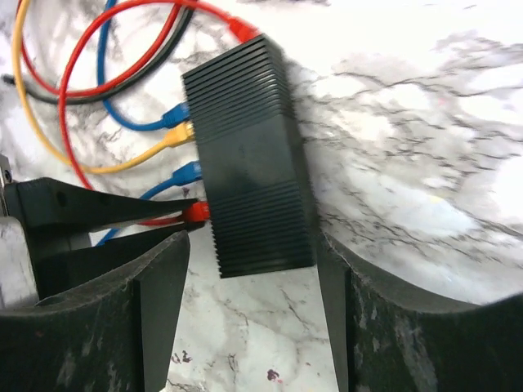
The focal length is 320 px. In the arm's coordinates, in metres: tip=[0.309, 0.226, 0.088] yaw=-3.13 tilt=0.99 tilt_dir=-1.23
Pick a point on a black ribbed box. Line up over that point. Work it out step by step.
Black ribbed box: at (262, 204)
Where the gripper would land: (290, 233)
Offset right in the image ~ -0.018 m
Offset up in the image ~ 0.018 m
Image right, in the arm's axes = (cos(yaw), sin(yaw)) = (cos(-3.13), sin(-3.13)) = (-1.000, -0.012)
Image up, in the arm's axes = (-sin(yaw), cos(yaw)) = (0.012, -1.000)
Move = offset right * image right + offset up * image up = -0.018 * (-1.000, -0.012) + 0.018 * (0.012, -1.000) = (0.018, -0.018) m
Target = tip + move = (0.309, 0.226) + (0.018, -0.018) = (0.327, 0.208) m
Distance to move = sqrt(0.018**2 + (-0.018)**2) = 0.025 m
Lined up before moving (within 0.02 m)? 0.025 >= 0.02, so no
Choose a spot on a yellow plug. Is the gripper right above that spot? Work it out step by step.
Yellow plug: at (182, 134)
Where the gripper would land: (290, 233)
Offset right in the image ~ -0.083 m
Offset up in the image ~ 0.071 m
Image right, in the arm's axes = (cos(yaw), sin(yaw)) = (cos(-3.13), sin(-3.13)) = (-1.000, -0.012)
Image up, in the arm's axes = (-sin(yaw), cos(yaw)) = (0.012, -1.000)
Move = offset right * image right + offset up * image up = -0.083 * (-1.000, -0.012) + 0.071 * (0.012, -1.000) = (0.084, -0.070) m
Target = tip + move = (0.309, 0.226) + (0.084, -0.070) = (0.393, 0.156) m
Distance to move = sqrt(0.084**2 + (-0.070)**2) = 0.109 m
Lined up (within 0.02 m)? 0.109 >= 0.02, so no
